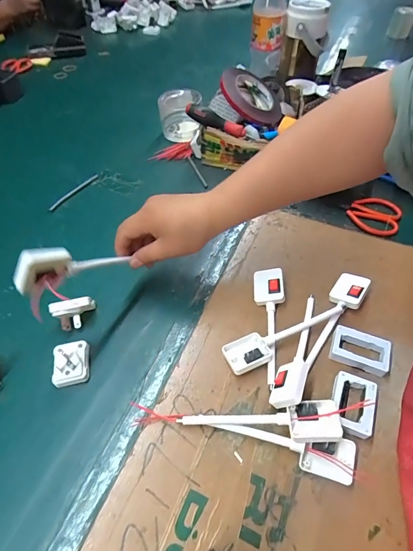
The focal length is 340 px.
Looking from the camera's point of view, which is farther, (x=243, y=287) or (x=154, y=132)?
(x=154, y=132)

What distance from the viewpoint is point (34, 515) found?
0.307 metres

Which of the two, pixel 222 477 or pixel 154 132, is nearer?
pixel 222 477

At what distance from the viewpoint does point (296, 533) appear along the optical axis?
0.963 ft

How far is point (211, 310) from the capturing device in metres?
0.430

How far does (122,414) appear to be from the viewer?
35.6 cm

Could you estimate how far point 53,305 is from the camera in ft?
1.312

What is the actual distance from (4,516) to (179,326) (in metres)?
0.244

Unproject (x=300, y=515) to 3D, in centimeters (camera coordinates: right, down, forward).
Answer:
(8.4, 21.4, 30.1)

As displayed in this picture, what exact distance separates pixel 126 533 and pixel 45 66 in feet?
3.364

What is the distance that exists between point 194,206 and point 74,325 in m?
0.207

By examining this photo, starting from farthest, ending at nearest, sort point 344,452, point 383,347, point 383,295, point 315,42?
point 315,42 > point 383,295 > point 383,347 > point 344,452

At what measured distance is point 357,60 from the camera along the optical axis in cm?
84.0

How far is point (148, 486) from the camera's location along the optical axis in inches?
12.35

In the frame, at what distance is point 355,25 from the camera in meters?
1.024

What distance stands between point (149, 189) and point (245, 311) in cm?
28.8

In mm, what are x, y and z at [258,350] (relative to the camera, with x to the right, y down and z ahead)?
(58, 84, 377)

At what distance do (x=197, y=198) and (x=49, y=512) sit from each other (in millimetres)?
339

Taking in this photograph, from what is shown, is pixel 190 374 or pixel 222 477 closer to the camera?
pixel 222 477

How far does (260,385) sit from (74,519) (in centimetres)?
21.5

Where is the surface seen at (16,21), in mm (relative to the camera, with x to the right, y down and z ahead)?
(-668, -892, 1184)

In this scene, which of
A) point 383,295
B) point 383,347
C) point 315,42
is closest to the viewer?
point 383,347

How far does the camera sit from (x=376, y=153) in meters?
0.329
